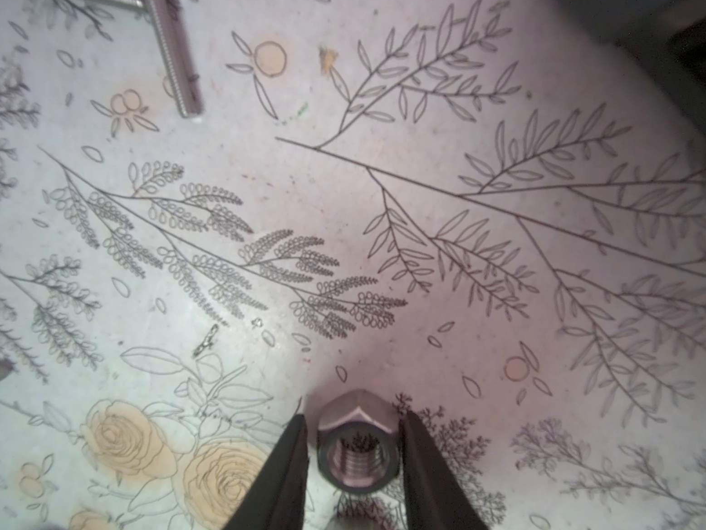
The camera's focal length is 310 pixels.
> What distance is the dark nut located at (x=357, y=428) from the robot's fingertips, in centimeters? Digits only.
0.8
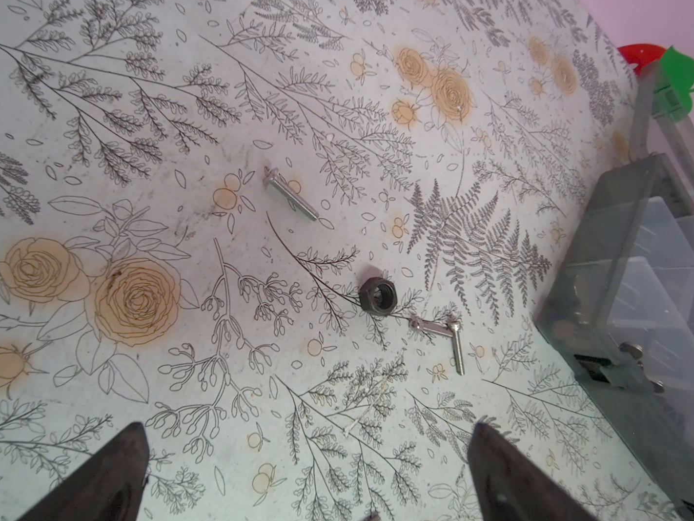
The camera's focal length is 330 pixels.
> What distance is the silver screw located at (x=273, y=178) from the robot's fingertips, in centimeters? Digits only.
13.2
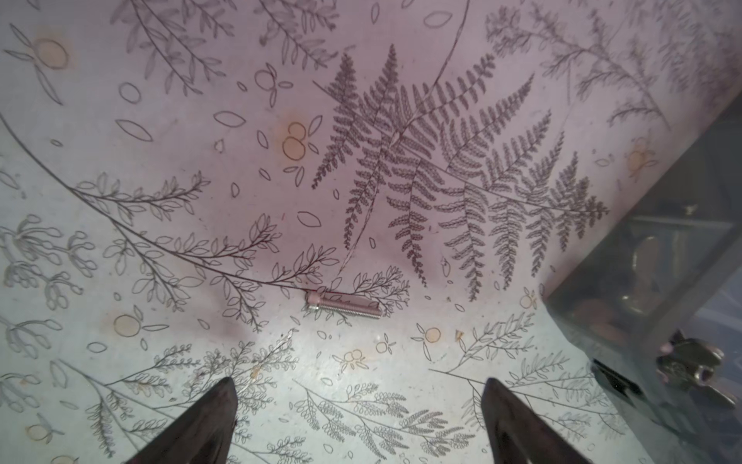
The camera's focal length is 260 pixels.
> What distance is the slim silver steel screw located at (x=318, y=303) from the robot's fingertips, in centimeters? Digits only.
3.5
